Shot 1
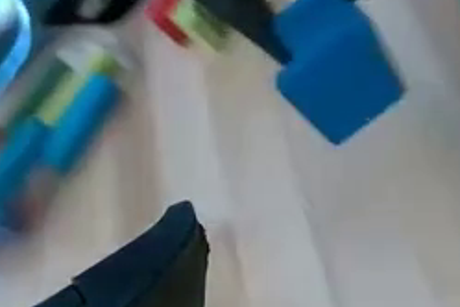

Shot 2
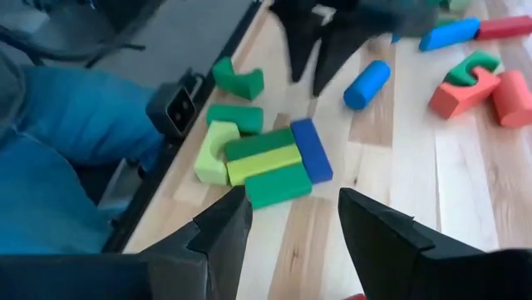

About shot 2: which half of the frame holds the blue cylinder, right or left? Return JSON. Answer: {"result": "right"}
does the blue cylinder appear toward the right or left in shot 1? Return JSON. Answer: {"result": "left"}
